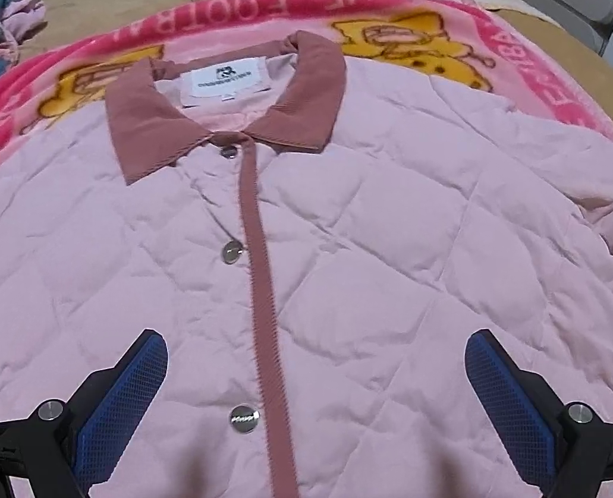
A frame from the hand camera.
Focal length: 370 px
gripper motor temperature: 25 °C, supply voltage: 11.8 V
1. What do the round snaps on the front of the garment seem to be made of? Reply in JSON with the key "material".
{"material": "metal"}
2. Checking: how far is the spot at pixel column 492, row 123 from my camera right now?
10.6in
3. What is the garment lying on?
A pink blanket with yellow cartoon figures
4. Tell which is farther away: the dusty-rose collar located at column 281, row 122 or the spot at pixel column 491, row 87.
The spot at pixel column 491, row 87
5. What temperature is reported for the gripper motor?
The gripper motor is reported at 25 °C.
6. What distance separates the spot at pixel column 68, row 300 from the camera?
7.9in
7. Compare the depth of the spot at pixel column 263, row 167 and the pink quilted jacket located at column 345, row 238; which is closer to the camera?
The pink quilted jacket located at column 345, row 238
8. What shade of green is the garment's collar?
It's not green; it's dusty rose.
